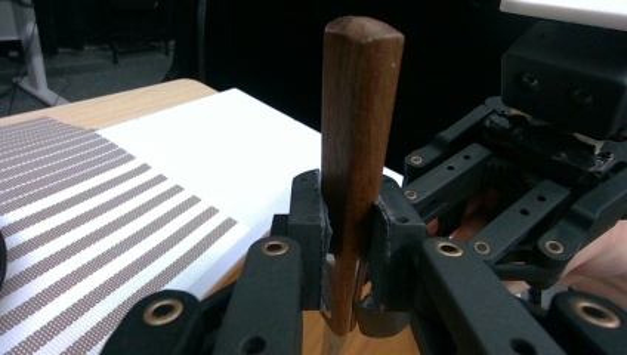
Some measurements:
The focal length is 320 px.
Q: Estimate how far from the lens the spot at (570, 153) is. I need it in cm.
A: 12.8cm.
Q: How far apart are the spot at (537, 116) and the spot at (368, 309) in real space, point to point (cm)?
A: 11.3cm.
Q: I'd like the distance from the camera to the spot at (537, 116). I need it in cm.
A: 13.9cm.
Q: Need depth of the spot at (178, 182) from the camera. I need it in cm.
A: 33.8cm.
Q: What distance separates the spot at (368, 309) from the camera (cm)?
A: 10.1cm.
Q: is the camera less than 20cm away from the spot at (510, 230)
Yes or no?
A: Yes.
